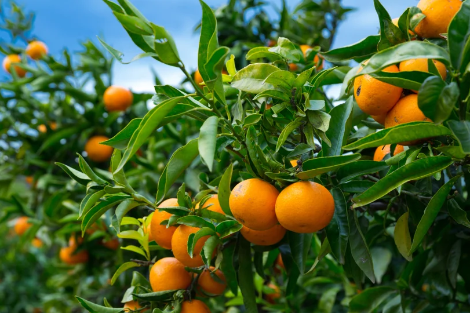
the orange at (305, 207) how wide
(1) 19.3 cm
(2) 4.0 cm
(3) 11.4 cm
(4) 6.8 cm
(4) 6.8 cm
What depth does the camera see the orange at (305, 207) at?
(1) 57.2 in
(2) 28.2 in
(2) 28.2 in
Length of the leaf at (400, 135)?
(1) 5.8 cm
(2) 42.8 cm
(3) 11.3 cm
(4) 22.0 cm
(3) 11.3 cm
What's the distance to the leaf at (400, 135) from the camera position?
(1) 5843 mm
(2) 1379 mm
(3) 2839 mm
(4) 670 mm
(4) 670 mm
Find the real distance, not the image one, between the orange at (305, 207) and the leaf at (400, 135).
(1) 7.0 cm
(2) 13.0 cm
(2) 13.0 cm
